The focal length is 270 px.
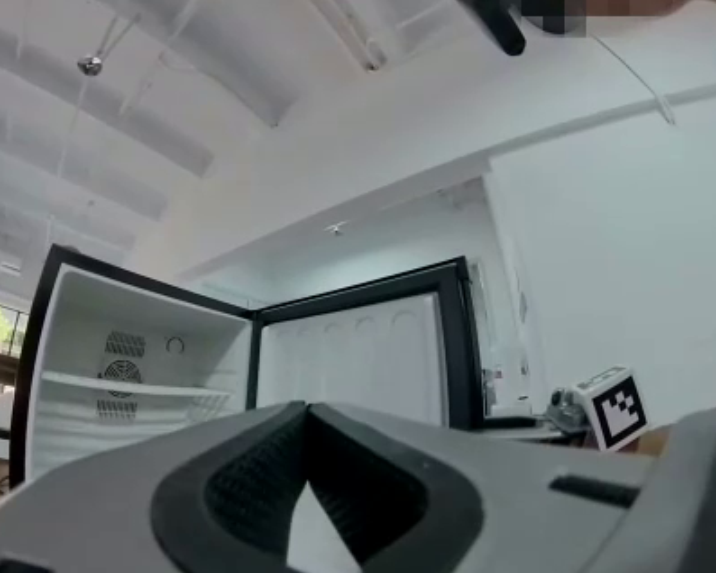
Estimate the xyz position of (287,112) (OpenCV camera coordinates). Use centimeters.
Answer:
(-72.0, -193.2, 260.4)

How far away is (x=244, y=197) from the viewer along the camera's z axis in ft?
8.398

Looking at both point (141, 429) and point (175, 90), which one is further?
point (175, 90)

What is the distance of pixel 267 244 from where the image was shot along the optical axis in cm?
242.3

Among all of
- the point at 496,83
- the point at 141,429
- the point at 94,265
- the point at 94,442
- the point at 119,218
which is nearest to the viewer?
the point at 94,265

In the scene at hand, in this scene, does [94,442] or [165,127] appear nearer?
[94,442]

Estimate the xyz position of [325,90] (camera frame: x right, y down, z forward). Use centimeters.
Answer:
(-26.5, -198.9, 237.8)

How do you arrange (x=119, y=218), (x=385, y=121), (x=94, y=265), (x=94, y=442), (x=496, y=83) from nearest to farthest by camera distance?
(x=94, y=265) → (x=94, y=442) → (x=496, y=83) → (x=385, y=121) → (x=119, y=218)

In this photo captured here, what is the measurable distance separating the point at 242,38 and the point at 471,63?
1917mm

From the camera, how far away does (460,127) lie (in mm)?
1513

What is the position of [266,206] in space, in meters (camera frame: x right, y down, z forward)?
(-0.833, -0.745, 2.336)

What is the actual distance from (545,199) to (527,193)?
0.307 feet

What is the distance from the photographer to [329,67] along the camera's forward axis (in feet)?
7.009

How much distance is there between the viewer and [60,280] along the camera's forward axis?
0.779 ft

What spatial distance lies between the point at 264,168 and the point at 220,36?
1338 mm

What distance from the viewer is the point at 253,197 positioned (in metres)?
2.476

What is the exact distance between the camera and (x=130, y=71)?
1.682m

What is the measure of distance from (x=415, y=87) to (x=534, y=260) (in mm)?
1526

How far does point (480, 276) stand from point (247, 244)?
267.8 cm

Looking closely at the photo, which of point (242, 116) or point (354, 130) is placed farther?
point (242, 116)

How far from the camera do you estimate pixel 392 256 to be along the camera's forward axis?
3.842 metres

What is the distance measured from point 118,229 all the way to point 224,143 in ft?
9.813

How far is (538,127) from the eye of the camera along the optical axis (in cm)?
125.7
